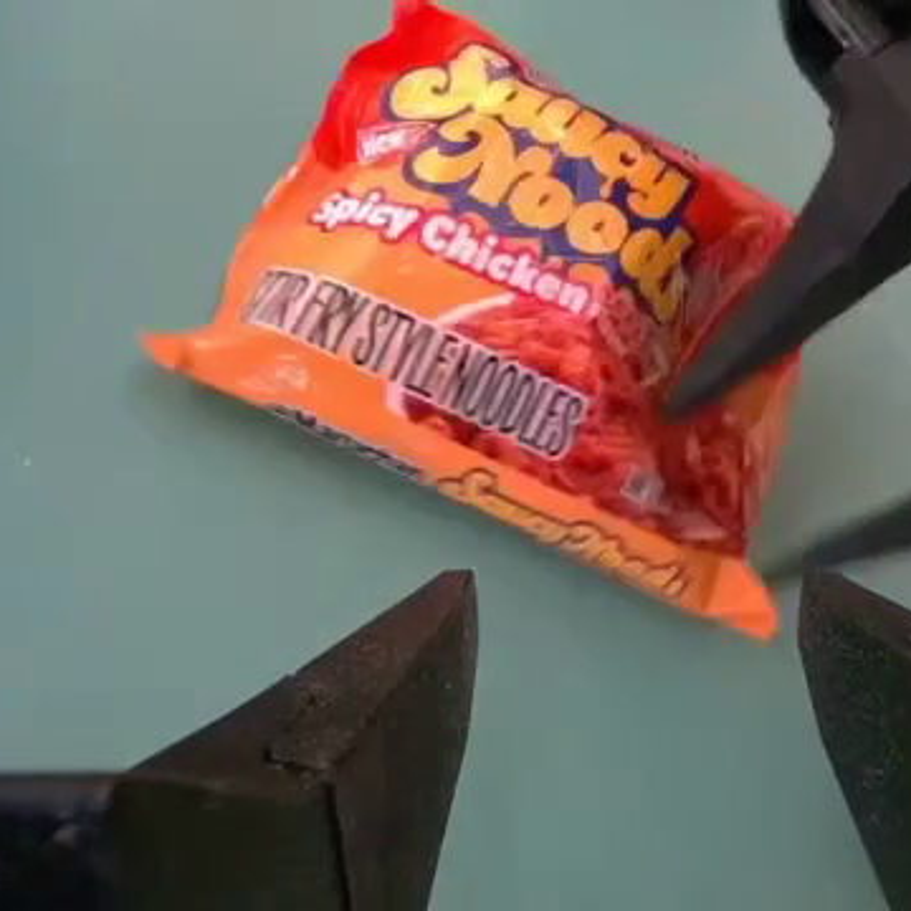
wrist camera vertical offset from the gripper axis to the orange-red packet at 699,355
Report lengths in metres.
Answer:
0.017 up
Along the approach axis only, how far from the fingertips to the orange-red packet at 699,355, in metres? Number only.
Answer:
0.077
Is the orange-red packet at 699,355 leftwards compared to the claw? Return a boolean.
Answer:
false
